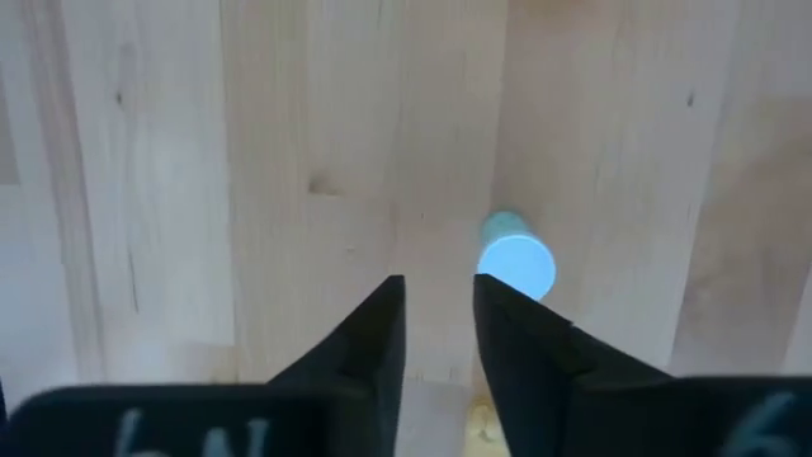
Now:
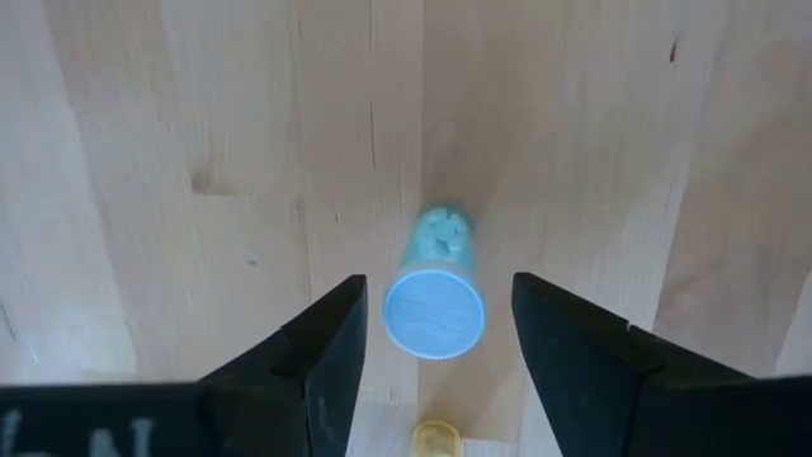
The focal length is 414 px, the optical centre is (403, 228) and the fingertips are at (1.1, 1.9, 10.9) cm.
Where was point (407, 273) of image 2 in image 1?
[493, 243]
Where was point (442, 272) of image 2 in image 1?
[525, 239]
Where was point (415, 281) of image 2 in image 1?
[503, 246]
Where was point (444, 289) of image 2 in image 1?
[526, 252]
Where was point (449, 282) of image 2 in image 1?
[533, 246]
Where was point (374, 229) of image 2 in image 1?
[450, 227]
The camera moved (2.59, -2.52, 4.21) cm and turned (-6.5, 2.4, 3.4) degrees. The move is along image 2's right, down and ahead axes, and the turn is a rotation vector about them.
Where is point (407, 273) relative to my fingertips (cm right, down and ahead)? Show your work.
Match in image 1: (493, 243)
Lens distortion: small
With the camera's turn undone = (493, 243) rotated by (6.5, -2.4, -3.4) degrees = (475, 191)
Parallax in y = 191 − 273 = -82 px
Pixels from centre = 191 − 228 = -37 px
Depth = (focal length × move down − pixels from centre × move ahead) ÷ parallax = (414 × (-2.52) − (-37) × 4.21) ÷ (-82) = (-1043.28 − (-155.77)) ÷ (-82) = -887.51 ÷ (-82) = 10.8 cm
Right of the camera = (x − centre x) × depth ÷ focal length = (407 − 403) × 10.8 ÷ 414 = 0.1 cm
Down from the camera = (y − centre y) × depth ÷ focal length = (273 − 228) × 10.8 ÷ 414 = 1.2 cm
Offset = (right, down, depth) − fingertips = (0.1, 1.2, 10.8) − (1.1, 1.9, 10.9) = (-1.0, -0.7, -0.1) cm
Between the fingers? yes
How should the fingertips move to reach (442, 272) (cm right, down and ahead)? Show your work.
Match in image 1: (525, 239)
Lens distortion: small
With the camera's turn undone = (525, 239) rotated by (6.5, -2.4, -3.4) degrees = (506, 185)
Parallax in y = 185 − 272 = -87 px
Pixels from centre = 185 − 228 = -43 px
Depth = (focal length × move down − pixels from centre × move ahead) ÷ parallax = (414 × (-2.52) − (-43) × 4.21) ÷ (-87) = (-1043.28 − (-181.03)) ÷ (-87) = -862.25 ÷ (-87) = 9.9 cm
Right of the camera = (x − centre x) × depth ÷ focal length = (442 − 403) × 9.9 ÷ 414 = 0.9 cm
Down from the camera = (y − centre y) × depth ÷ focal length = (272 − 228) × 9.9 ÷ 414 = 1.1 cm
Offset = (right, down, depth) − fingertips = (0.9, 1.1, 9.9) − (1.1, 1.9, 10.9) = (-0.2, -0.8, -1.0) cm
Between the fingers? maybe
